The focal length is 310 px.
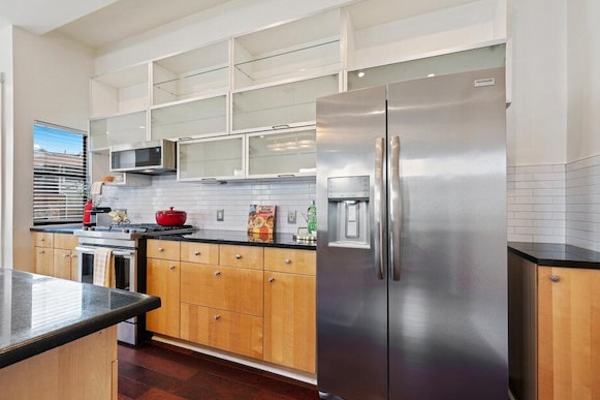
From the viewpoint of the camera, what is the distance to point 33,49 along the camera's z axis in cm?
335

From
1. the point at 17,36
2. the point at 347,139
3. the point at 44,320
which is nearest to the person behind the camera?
the point at 44,320

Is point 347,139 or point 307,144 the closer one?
point 347,139

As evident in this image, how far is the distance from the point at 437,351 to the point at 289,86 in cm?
210

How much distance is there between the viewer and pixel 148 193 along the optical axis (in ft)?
11.7

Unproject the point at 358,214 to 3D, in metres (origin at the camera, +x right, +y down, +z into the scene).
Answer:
(0.35, 0.09, 1.84)

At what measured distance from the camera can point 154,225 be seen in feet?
10.2

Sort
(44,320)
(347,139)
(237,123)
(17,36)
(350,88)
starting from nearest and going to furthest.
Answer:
(44,320) < (347,139) < (350,88) < (237,123) < (17,36)

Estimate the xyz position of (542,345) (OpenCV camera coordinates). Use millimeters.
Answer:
(1150, 690, 1446)

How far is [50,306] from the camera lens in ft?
2.66

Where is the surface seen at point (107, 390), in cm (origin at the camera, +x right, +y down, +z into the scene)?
(-53, 53, 88)

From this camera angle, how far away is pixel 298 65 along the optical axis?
2.79m

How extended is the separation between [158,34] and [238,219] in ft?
7.39

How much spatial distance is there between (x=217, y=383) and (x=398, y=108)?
2.07 m

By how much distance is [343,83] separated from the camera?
2.27 metres

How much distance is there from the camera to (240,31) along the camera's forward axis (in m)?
2.96

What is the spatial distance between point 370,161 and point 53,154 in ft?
12.0

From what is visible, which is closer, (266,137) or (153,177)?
(266,137)

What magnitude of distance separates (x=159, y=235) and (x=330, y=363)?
67.5 inches

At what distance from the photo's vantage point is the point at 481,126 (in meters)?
1.53

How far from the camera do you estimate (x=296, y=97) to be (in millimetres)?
2514

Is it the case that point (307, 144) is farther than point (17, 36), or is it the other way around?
point (17, 36)

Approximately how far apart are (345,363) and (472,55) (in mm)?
2045
